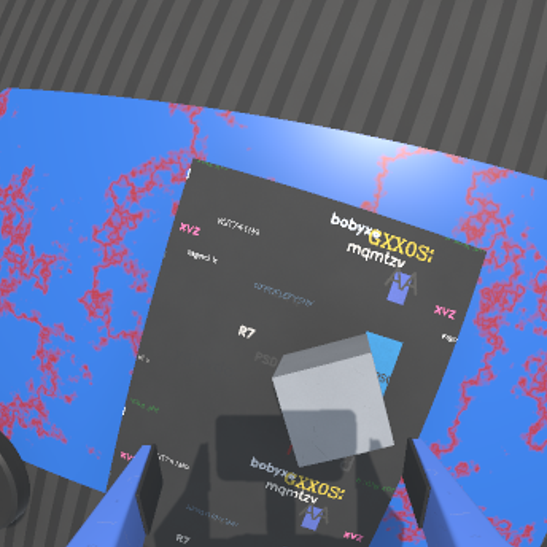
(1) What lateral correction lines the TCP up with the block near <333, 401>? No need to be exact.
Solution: Right 2 centimeters
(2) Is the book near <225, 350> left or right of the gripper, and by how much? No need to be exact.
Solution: Left 3 centimeters
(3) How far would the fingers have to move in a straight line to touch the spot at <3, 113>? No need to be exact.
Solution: 30 centimeters
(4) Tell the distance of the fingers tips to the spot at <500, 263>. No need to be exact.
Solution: 19 centimeters
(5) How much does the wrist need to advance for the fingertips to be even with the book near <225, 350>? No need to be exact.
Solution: 11 centimeters
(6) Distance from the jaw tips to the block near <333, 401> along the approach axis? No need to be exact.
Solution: 6 centimeters
